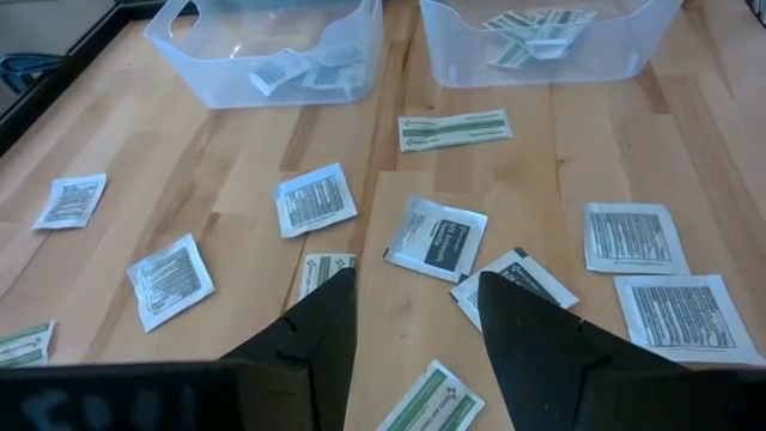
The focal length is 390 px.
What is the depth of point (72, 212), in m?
0.330
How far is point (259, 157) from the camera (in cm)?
33.6
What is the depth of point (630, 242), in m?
0.238
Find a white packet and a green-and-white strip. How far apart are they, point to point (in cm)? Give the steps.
White packet: at (169, 277), depth ≈ 27.5 cm
Green-and-white strip: at (439, 406), depth ≈ 20.3 cm
Gap across the image ≈ 19.2 cm
Depth gap = 27.5 - 20.3 = 7.2 cm
Distance = √(gap across the image² + depth gap²) = √(19.2² + 7.2²) = 20.5 cm
